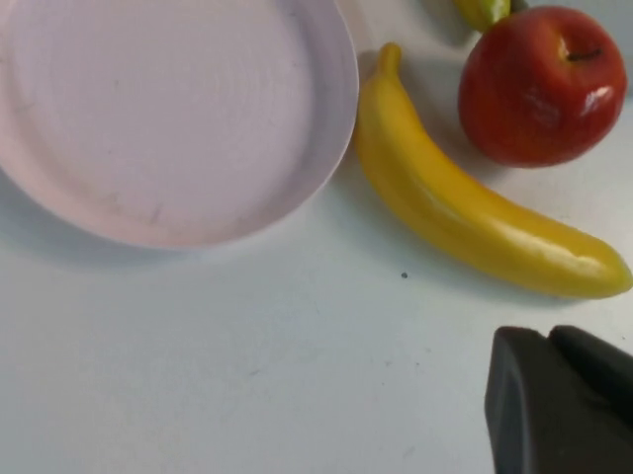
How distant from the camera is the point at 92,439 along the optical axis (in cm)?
26.3

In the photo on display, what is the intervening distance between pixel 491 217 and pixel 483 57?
0.269 ft

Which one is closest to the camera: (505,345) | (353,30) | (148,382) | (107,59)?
(505,345)

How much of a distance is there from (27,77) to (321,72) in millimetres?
148

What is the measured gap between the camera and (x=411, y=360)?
0.995 ft

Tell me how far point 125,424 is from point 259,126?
0.523 feet

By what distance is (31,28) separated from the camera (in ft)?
0.978

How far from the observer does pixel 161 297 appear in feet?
0.930

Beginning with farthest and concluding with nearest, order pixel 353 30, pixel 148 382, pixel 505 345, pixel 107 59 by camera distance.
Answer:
pixel 353 30 → pixel 107 59 → pixel 148 382 → pixel 505 345

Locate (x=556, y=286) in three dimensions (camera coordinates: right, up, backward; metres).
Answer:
(0.125, -0.022, -0.309)

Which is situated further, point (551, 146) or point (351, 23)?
point (351, 23)

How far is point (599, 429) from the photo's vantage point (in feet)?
0.246

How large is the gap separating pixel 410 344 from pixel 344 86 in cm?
14.0

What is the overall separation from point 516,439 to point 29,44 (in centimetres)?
29.4

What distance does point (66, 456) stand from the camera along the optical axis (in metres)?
0.259

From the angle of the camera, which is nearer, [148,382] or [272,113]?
[148,382]

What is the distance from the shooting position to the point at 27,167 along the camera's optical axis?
0.276 metres

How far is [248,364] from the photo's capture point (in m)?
0.285

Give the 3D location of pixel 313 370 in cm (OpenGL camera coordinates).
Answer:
(0.0, -6.1, -29.1)

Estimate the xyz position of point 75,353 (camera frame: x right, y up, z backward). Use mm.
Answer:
(-106, -49, -269)

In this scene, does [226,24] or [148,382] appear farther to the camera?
[226,24]

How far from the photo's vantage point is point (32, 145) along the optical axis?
0.931 feet
